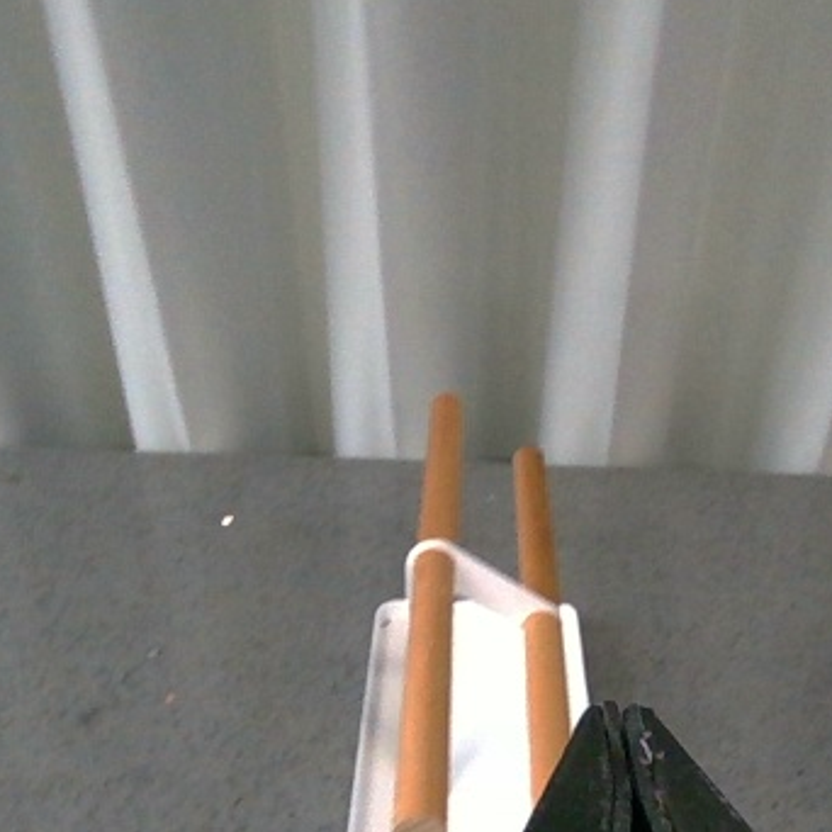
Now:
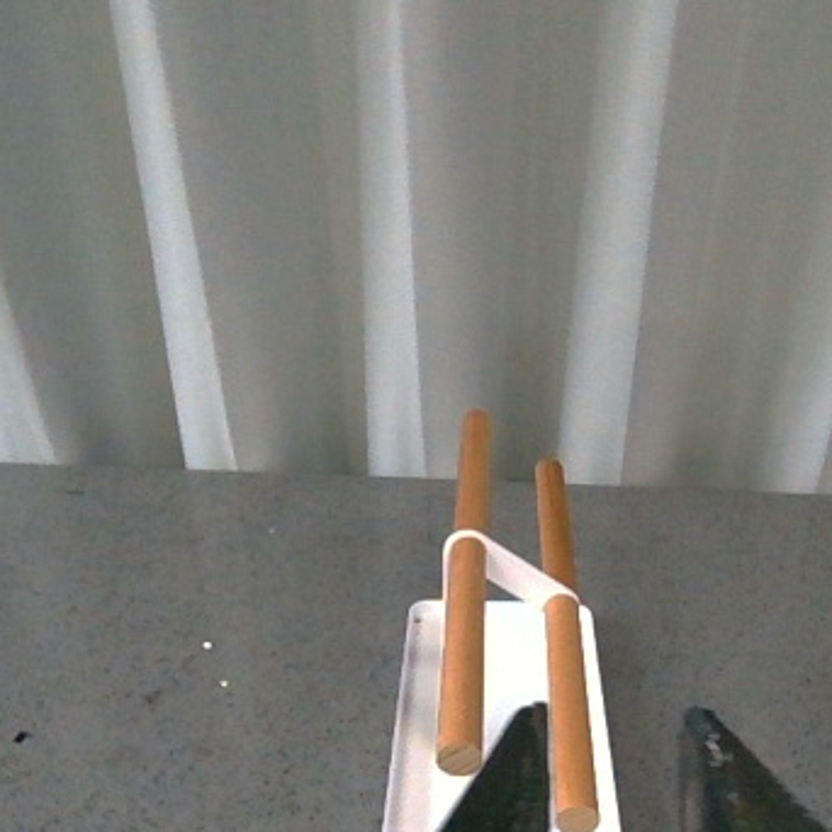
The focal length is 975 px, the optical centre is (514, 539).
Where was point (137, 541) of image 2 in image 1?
[79, 534]
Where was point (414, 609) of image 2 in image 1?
[381, 611]
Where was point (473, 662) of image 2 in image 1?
[437, 705]
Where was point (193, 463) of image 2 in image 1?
[143, 443]
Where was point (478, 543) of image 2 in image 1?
[445, 556]
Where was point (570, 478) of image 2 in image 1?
[553, 460]
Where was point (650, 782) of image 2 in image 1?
hidden
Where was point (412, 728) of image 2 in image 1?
[377, 750]
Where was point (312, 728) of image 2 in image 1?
[267, 751]
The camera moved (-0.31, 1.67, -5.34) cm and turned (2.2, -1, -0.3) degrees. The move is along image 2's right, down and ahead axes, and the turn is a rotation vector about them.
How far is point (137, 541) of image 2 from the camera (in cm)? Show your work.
In image 1: (79, 534)
Lens distortion: small
Without the rotation = (79, 534) rotated by (-2.2, 1, 0.3) degrees = (99, 569)
Disparity in x = 99 − 137 = -38 px
Pixels from centre = 99 − 514 = -415 px
Depth = (focal length × move right − pixels from centre × move ahead) / disparity = (975 × (-0.31) − (-415) × (-5.34)) / (-38) = (-302.25 − 2216.1) / (-38) = -2518.35 / (-38) = 66.3 cm
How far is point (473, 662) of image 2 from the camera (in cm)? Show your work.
In image 1: (437, 705)
Lens distortion: small
Without the rotation = (437, 705) rotated by (-2.2, 1, 0.3) degrees = (453, 743)
Disparity in y = 743 − 662 = 81 px
Pixels from centre = 743 − 539 = 204 px
Depth = (focal length × move down − pixels from centre × move ahead) / disparity = (975 × 1.67 − 204 × (-5.34)) / 81 = (1628.25 − (-1089.36)) / 81 = 2717.61 / 81 = 33.6 cm
